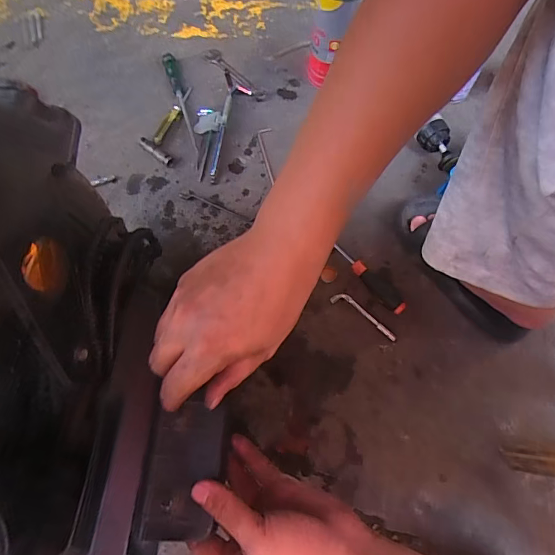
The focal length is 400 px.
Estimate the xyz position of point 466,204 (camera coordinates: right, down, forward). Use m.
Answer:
(0.211, -0.081, 0.449)

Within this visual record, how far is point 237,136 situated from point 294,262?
1.894 ft

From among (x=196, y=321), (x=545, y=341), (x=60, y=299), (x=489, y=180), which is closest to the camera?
(x=196, y=321)

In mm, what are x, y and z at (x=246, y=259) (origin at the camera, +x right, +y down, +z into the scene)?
(-21, -12, 267)

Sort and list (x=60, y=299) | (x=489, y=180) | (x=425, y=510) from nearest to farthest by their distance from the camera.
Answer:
(x=60, y=299)
(x=489, y=180)
(x=425, y=510)

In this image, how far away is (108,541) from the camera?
0.296 m

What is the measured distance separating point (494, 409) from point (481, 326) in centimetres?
12.7

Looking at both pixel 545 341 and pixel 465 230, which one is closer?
pixel 465 230

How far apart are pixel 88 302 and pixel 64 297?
0.073 feet

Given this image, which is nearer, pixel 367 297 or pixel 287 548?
pixel 287 548

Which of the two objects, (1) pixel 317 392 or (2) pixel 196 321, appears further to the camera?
(1) pixel 317 392

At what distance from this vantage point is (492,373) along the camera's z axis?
24.50 inches

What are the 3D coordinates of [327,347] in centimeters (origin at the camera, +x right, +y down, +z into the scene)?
(8.1, 11.2, 64.5)

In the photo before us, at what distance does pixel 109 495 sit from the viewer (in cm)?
31.4

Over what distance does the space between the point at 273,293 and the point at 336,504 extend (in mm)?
175

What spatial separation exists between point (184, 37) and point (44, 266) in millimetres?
738

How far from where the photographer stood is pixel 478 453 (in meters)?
0.585

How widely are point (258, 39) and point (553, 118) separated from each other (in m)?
0.730

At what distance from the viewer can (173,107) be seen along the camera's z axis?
768 millimetres

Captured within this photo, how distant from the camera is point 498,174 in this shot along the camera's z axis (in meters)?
0.407

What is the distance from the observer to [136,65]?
820 mm

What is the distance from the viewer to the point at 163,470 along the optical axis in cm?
32.5

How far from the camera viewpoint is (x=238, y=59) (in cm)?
82.3
